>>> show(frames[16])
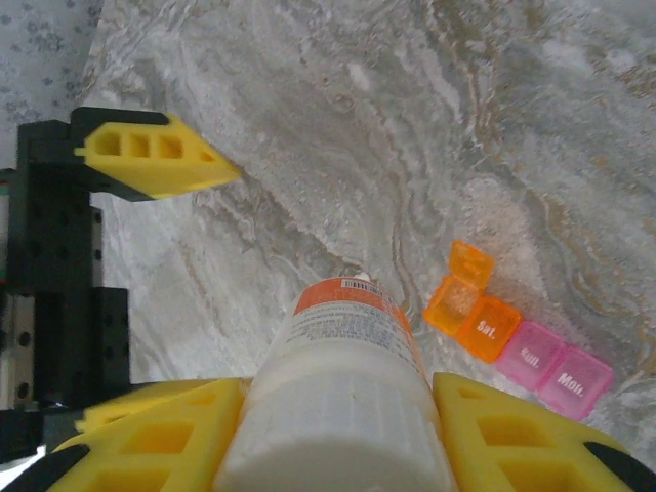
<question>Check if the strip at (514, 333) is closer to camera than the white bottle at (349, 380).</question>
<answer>Nope</answer>
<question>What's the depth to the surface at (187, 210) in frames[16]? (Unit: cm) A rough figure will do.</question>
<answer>45cm</answer>
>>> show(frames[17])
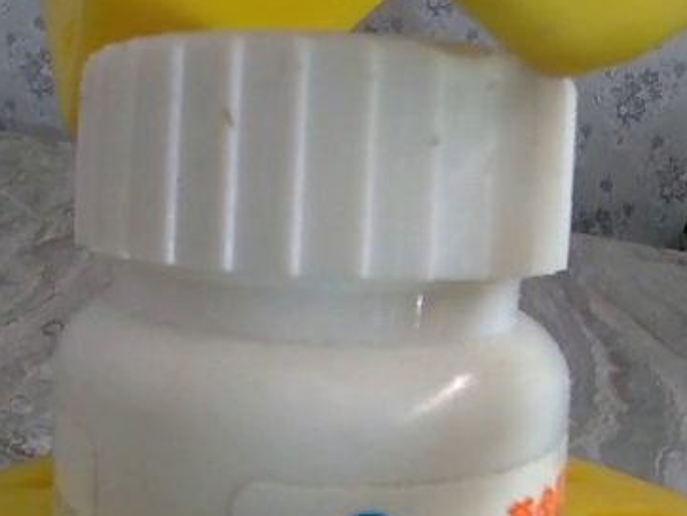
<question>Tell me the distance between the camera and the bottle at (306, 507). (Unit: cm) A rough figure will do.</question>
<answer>5cm</answer>
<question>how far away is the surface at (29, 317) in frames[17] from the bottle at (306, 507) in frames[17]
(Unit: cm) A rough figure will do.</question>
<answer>42cm</answer>
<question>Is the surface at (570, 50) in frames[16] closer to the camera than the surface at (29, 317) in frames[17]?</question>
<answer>Yep</answer>
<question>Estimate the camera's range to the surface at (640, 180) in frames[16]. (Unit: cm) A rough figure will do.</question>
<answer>25cm</answer>
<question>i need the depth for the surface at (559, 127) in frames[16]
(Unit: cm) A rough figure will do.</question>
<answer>27cm</answer>
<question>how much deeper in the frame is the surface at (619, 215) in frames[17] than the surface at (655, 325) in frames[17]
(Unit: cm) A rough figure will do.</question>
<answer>16cm</answer>
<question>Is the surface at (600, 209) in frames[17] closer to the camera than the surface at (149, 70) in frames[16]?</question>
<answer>Nope</answer>
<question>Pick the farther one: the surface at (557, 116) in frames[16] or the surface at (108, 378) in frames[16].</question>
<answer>The surface at (557, 116) in frames[16]</answer>
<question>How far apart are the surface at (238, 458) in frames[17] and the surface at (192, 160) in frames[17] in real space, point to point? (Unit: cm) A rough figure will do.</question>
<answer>2cm</answer>
